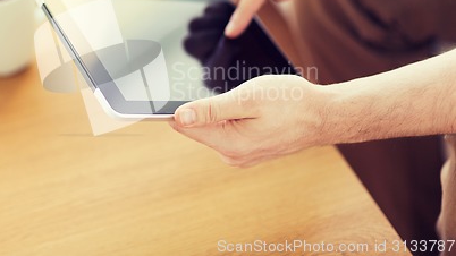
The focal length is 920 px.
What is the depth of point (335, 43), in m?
1.08
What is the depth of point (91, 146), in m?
0.84
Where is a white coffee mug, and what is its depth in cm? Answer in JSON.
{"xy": [0, 14], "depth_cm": 84.1}
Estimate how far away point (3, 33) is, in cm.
85.8
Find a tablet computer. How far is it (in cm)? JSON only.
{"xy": [153, 43], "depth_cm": 81.3}
